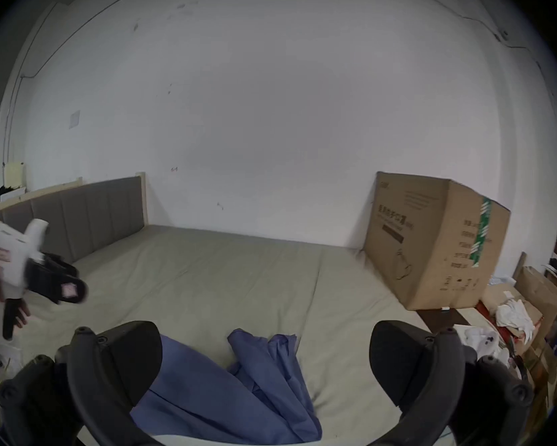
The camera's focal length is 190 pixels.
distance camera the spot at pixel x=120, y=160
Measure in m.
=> 1.055 metres or so.
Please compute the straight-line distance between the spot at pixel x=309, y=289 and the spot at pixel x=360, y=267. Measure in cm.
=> Close to 36.9 centimetres.
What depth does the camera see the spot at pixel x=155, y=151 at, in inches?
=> 40.9 inches from the camera.
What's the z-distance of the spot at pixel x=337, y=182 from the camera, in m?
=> The camera is 1.046 metres from the spot at pixel x=337, y=182.
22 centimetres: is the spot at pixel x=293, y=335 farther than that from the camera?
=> yes
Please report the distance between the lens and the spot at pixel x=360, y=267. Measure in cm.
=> It's about 88.3 centimetres away.
